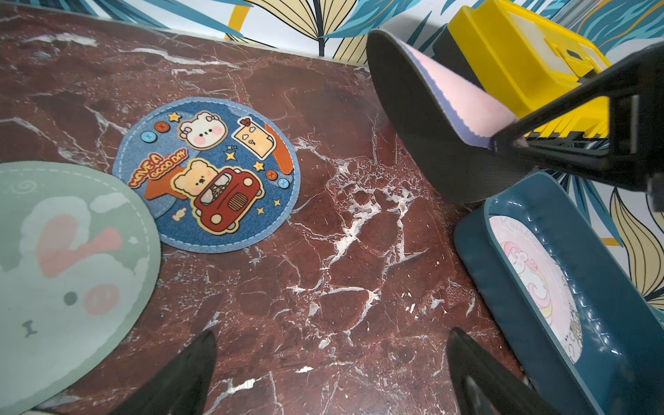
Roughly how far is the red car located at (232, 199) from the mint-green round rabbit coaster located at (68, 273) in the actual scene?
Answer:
Approx. 0.132 meters
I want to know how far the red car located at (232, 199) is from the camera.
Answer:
Approx. 0.250 meters
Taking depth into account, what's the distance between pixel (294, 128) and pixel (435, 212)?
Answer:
Approx. 0.243 meters
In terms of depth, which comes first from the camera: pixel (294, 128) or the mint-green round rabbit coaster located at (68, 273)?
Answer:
The mint-green round rabbit coaster located at (68, 273)
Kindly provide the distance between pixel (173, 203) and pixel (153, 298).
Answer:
Approx. 0.082 meters
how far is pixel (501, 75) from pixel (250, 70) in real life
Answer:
Approx. 0.322 meters
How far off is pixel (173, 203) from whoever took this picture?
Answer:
Approx. 0.227 meters
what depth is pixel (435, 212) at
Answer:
Approx. 0.362 meters
